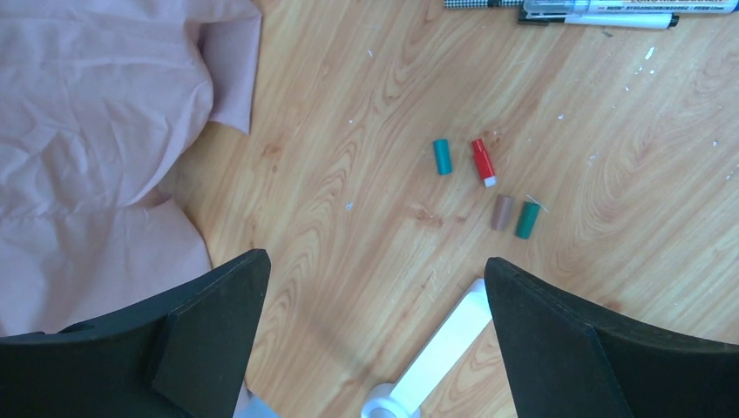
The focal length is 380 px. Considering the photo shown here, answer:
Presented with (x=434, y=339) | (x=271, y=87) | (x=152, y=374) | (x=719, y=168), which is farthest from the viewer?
(x=271, y=87)

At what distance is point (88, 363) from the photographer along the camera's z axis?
5.8 cm

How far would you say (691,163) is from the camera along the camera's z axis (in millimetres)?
271

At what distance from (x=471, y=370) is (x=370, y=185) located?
0.668 ft

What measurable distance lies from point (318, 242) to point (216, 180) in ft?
0.48

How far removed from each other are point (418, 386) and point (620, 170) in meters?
0.26

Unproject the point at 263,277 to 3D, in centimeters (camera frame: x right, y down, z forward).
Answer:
(-4.4, 2.5, 14.6)

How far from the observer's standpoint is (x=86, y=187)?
300 millimetres

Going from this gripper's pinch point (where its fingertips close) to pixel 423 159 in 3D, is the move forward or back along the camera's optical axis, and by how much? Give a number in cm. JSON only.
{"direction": "forward", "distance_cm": 19.4}

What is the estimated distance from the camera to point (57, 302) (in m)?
0.31

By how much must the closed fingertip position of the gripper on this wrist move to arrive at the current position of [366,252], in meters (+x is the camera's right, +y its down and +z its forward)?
(-0.009, 0.021, 0.233)

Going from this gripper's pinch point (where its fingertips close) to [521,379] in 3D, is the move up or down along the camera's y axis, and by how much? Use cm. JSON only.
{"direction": "down", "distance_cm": 3.0}

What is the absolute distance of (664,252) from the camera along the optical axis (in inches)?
11.27

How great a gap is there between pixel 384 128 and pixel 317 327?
0.758ft

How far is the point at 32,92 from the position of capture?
0.27m

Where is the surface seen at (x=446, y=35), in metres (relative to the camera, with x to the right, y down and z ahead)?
(0.060, -0.151, 0.318)

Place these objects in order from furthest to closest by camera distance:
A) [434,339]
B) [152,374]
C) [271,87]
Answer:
[271,87] → [434,339] → [152,374]

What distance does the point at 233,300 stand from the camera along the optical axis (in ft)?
0.38

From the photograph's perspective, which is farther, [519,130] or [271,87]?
[271,87]

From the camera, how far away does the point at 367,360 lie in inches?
15.91

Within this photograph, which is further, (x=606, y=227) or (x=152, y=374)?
(x=606, y=227)

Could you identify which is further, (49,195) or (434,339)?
(434,339)

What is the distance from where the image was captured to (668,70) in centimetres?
26.6

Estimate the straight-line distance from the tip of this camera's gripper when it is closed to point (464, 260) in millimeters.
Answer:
214

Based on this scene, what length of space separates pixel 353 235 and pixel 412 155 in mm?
102

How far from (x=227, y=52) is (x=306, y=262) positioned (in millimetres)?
231

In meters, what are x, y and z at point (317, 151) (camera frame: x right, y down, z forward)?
(-0.059, -0.063, 0.383)
